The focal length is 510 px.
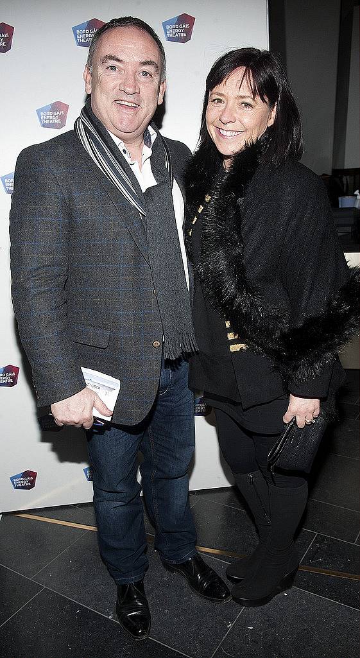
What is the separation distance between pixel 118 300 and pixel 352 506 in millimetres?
1618

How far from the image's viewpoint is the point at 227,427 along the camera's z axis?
1.75 m

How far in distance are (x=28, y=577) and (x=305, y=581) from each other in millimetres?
1079

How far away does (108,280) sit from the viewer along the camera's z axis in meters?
1.49

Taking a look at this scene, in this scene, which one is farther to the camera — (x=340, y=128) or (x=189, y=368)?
(x=340, y=128)

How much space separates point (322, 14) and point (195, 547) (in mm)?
4847

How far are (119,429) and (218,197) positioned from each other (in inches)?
30.9

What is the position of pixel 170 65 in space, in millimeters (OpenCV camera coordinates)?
(-38, -1046, 2010)

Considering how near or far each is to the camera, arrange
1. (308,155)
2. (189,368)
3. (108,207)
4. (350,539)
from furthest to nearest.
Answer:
(308,155), (350,539), (189,368), (108,207)

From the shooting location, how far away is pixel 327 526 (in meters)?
2.25

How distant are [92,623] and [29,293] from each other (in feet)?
3.90

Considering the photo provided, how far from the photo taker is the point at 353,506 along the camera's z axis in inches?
94.0

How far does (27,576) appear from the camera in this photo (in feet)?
6.59

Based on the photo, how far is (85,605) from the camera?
6.07ft

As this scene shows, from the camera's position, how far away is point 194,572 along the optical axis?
1.90 metres

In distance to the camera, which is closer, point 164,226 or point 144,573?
point 164,226

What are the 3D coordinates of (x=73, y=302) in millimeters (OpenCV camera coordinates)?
(-323, -80, 1535)

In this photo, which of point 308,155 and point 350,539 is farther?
point 308,155

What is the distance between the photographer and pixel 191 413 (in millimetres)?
1855

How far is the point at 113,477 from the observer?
1666 mm

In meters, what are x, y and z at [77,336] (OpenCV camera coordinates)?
(-0.31, 0.02, 1.54)

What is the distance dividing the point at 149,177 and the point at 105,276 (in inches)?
14.4

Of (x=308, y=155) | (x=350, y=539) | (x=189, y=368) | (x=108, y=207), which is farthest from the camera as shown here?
(x=308, y=155)
